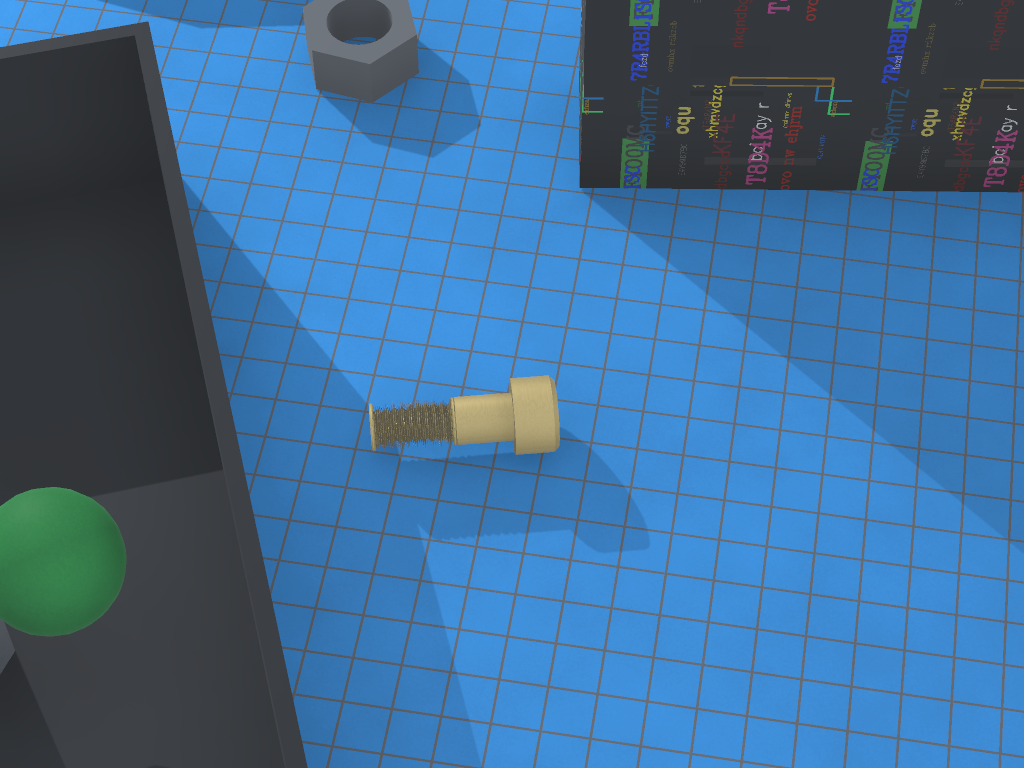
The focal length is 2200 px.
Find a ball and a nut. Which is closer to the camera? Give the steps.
Ball: pixel (57, 561), depth: about 61.2 cm
Nut: pixel (363, 61), depth: about 79.0 cm
Depths: 61.2 < 79.0
Answer: ball
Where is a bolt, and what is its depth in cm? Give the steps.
Location: (478, 419)
Edge pixels: (370, 427), (558, 413)
Size in pixels = sqrt((558 - 370)^2 + (427 - 413)^2) = 189 px
Real size: about 6.0 cm
Distance = focal length * real size / size in pixels = 2200 * 6.0 / 189 = 69.8 cm
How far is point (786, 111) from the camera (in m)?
0.747
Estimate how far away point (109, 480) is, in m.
0.706
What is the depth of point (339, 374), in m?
0.734
